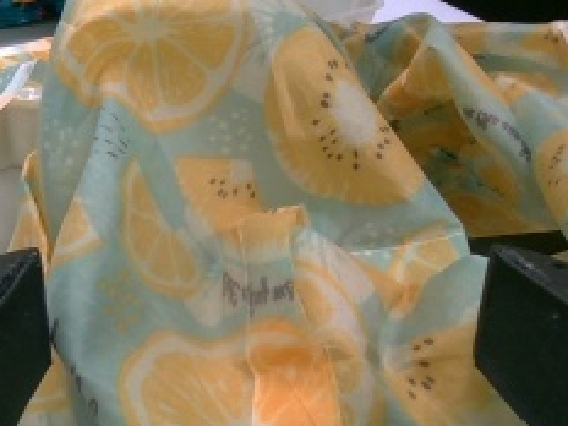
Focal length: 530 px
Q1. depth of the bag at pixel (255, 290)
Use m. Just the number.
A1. 0.113

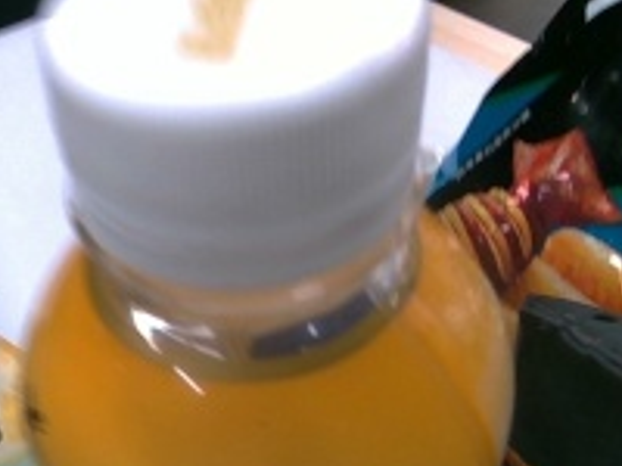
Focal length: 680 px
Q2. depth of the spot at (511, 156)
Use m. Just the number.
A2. 0.171

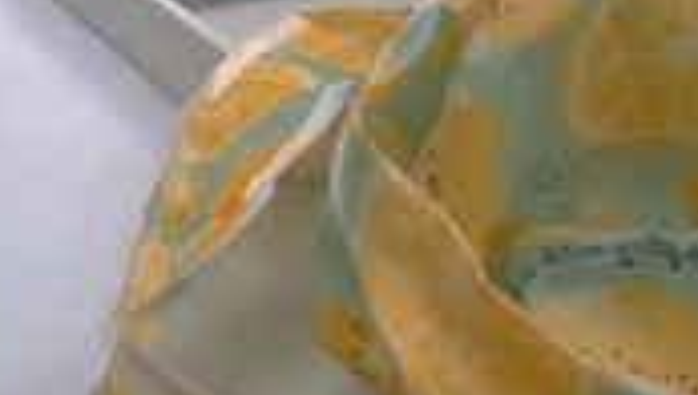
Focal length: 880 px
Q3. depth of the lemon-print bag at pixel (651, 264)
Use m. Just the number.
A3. 0.147

